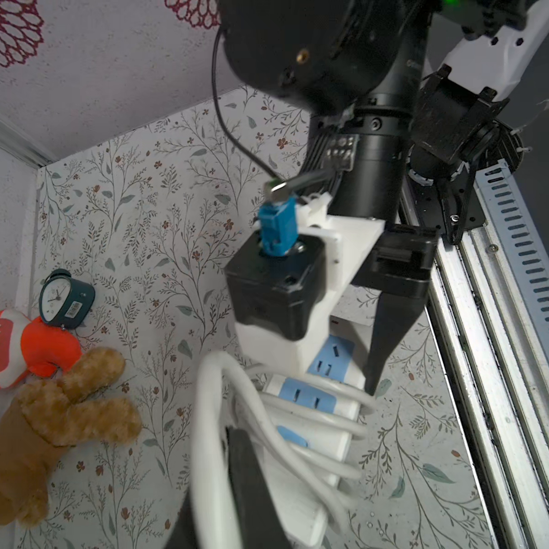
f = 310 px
If the photo were a map with north at the top, would the alarm clock seen at (68, 294) be north of the brown plush seen at (46, 422)? -> Yes
If this photo were flipped left-to-right, on which side would the brown plush seen at (46, 422) appear, left or right? -> Right
Calling sorted(objects, key=lambda o: o.y) on pixel coordinates with y pointing down, which is first, the alarm clock seen at (68, 294) or the brown plush seen at (46, 422)? -> The alarm clock
Moving the power strip seen at (303, 513) only sideways to close the gap with the brown plush seen at (46, 422), does it go left or right? -> Left
If the camera pans left, will the alarm clock seen at (68, 294) drift toward the middle of the frame? -> Yes
With two side-by-side cameras at this spot, which would have the bigger pixel offset between views: the power strip seen at (303, 513) or the alarm clock seen at (68, 294)? -> The power strip
